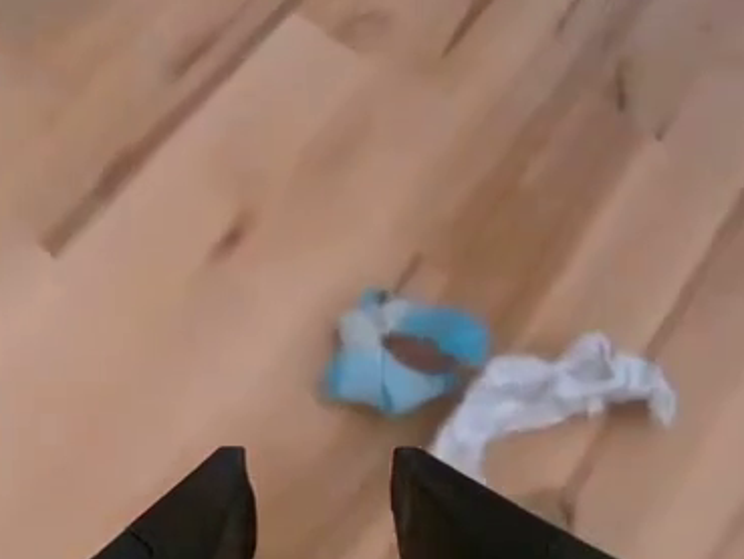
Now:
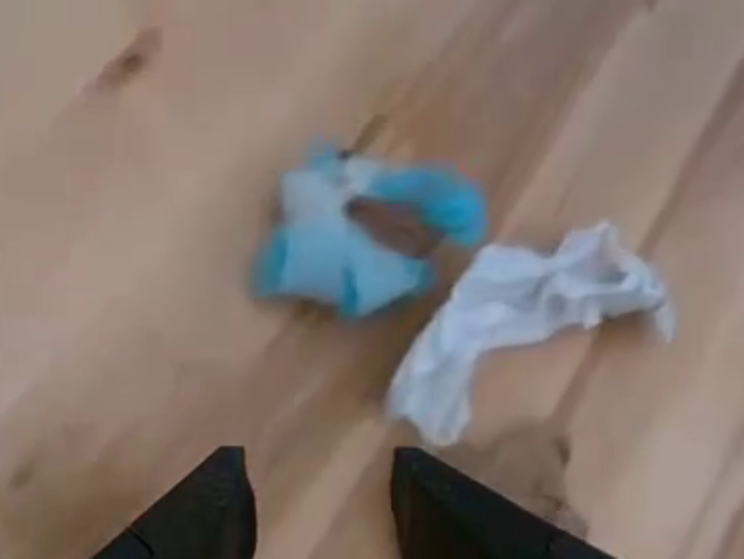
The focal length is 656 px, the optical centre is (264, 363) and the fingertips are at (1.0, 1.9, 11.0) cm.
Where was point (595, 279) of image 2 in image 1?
[596, 377]
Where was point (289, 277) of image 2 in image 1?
[344, 386]
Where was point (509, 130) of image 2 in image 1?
[529, 257]
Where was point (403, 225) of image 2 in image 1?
[423, 353]
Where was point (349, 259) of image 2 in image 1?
[385, 376]
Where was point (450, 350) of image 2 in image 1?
[466, 436]
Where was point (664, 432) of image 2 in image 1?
[670, 500]
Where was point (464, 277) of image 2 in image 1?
[477, 382]
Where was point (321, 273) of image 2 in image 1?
[366, 385]
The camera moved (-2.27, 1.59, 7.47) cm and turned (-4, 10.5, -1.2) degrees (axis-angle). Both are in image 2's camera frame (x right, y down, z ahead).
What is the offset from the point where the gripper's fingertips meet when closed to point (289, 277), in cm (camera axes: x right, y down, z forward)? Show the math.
Same point in image 1: (344, 386)
Lens distortion: small
Corrected for the turn = (344, 386) rotated by (4, -10.5, 1.2) degrees = (223, 340)
Shift in x = 223 - 289 = -66 px
Pixels from centre = 223 - 264 = -41 px
Depth = (focal length * move right - pixels from centre * move ahead) / shift = (656 * (-2.27) - (-41) * 7.47) / (-66) = (-1489.12 - (-306.27)) / (-66) = -1182.85 / (-66) = 17.9 cm
Right of the camera = (x - centre x) * depth / focal length = (289 - 264) * 17.9 / 656 = 0.7 cm
Down from the camera = (y - centre y) * depth / focal length = (277 - 363) * 17.9 / 656 = -2.3 cm
Offset = (right, down, depth) - fingertips = (0.7, -2.3, 17.9) - (1.0, 1.9, 11.0) = (-0.3, -4.2, 6.9) cm
Between the fingers? no
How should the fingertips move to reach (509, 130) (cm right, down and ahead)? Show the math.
Same point in image 1: (529, 257)
Lens distortion: small
Corrected for the turn = (529, 257) rotated by (4, -10.5, 1.2) degrees = (402, 221)
Shift in x = 402 - 509 = -107 px
Pixels from centre = 402 - 264 = 138 px
Depth = (focal length * move right - pixels from centre * move ahead) / shift = (656 * (-2.27) - 138 * 7.47) / (-107) = (-1489.12 - 1030.86) / (-107) = -2519.98 / (-107) = 23.6 cm
Right of the camera = (x - centre x) * depth / focal length = (509 - 264) * 23.6 / 656 = 8.8 cm
Down from the camera = (y - centre y) * depth / focal length = (130 - 363) * 23.6 / 656 = -8.4 cm
Offset = (right, down, depth) - fingertips = (8.8, -8.4, 23.6) - (1.0, 1.9, 11.0) = (7.8, -10.3, 12.6) cm
Between the fingers? no
